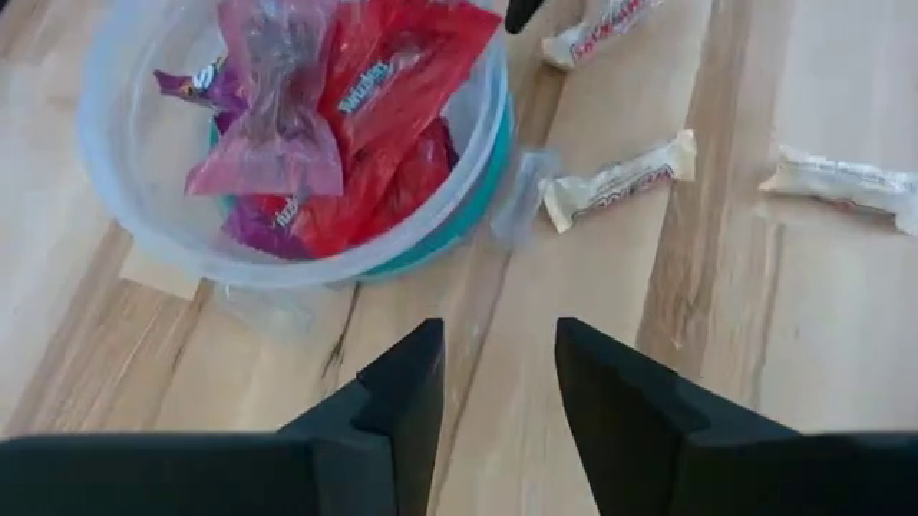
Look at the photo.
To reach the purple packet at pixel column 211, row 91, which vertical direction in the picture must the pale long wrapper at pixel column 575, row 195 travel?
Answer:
up
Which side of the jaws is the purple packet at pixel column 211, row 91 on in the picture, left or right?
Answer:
left
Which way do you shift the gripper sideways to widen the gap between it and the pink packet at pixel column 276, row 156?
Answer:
right
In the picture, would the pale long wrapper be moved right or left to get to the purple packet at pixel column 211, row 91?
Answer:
left
